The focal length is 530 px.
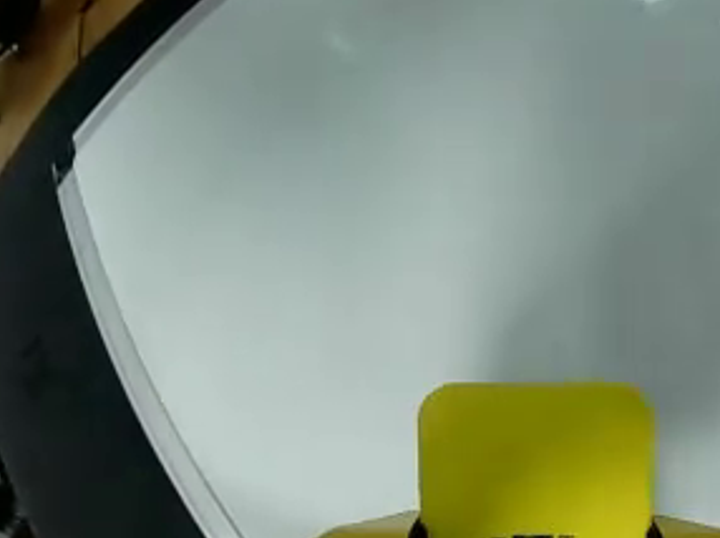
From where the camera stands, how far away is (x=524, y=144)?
0.580 ft

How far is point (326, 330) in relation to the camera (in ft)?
0.631

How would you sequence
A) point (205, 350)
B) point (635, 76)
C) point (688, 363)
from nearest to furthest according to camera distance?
point (688, 363)
point (635, 76)
point (205, 350)

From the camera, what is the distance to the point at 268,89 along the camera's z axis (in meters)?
0.225

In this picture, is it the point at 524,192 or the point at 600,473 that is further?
the point at 524,192

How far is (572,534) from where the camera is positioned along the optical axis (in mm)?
84

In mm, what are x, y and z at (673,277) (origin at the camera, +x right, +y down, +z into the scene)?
(100, 2, 149)

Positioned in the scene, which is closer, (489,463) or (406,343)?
(489,463)

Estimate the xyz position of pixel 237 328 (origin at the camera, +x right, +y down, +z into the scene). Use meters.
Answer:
(-0.049, 0.022, 0.208)

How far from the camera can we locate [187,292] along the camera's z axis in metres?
0.221

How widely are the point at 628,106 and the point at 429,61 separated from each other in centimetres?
7.9

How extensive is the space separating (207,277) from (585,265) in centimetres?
14.9

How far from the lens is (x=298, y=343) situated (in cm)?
19.6

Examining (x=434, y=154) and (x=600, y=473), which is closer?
(x=600, y=473)

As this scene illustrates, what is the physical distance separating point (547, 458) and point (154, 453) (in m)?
0.189

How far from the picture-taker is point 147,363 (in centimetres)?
22.4

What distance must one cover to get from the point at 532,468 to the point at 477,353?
82 millimetres

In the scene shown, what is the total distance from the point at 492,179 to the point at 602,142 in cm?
4.1

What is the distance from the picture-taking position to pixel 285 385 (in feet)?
0.640

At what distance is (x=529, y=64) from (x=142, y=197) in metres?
0.184

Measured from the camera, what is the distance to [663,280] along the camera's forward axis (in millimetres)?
151

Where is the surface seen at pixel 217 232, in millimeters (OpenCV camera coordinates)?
(-61, -15, 220)

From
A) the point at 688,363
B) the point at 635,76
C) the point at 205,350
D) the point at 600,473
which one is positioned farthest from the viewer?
the point at 205,350
